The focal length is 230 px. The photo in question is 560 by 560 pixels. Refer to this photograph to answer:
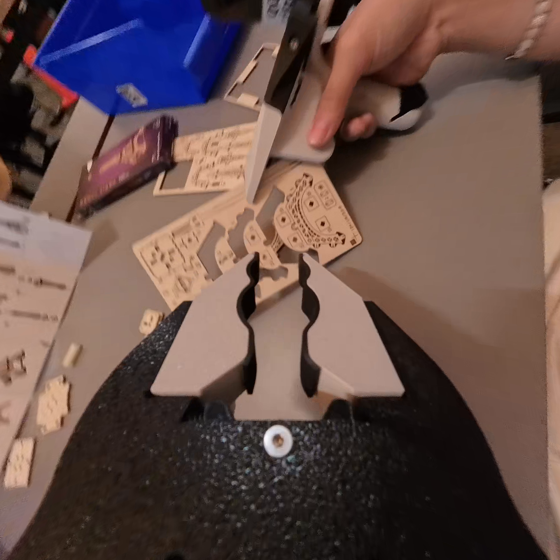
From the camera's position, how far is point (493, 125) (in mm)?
183

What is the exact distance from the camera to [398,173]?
0.202m

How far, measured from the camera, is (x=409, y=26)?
14.8 centimetres

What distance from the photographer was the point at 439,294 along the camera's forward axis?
0.167 m

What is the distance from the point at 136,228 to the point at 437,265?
0.352 meters

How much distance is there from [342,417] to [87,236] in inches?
14.86

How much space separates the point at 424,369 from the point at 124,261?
352mm

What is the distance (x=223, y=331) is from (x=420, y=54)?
8.98 inches

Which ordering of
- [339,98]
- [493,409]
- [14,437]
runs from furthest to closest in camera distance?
1. [14,437]
2. [339,98]
3. [493,409]

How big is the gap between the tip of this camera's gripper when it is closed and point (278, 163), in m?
0.090

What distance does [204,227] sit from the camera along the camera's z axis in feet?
0.623

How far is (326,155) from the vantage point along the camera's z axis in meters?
0.180

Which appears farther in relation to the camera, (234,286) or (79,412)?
(79,412)

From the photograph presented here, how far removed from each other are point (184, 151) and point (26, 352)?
1.104 ft

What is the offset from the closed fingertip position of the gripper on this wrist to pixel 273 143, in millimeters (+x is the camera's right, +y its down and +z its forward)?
(-5, -86, 20)

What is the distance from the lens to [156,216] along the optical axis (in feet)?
1.025

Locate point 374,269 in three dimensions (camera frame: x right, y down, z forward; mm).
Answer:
(76, -8, 189)

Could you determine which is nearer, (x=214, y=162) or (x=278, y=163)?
(x=278, y=163)

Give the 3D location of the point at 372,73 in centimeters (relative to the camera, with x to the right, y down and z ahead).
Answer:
(7.2, -15.9, 18.2)

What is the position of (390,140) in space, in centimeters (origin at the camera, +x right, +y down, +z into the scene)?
(10.1, -12.7, 21.4)

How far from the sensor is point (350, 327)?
8.3cm

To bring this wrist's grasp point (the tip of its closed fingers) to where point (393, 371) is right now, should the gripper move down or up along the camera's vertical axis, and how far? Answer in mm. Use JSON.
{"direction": "down", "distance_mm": 41}

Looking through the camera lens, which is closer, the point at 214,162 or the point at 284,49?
the point at 284,49

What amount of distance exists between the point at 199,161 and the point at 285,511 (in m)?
0.345

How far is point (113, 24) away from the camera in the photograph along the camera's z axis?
1.409ft

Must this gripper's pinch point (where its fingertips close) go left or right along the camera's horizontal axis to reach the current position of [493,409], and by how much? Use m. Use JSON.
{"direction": "right", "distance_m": 0.128}

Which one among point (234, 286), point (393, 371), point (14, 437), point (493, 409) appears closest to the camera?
point (393, 371)
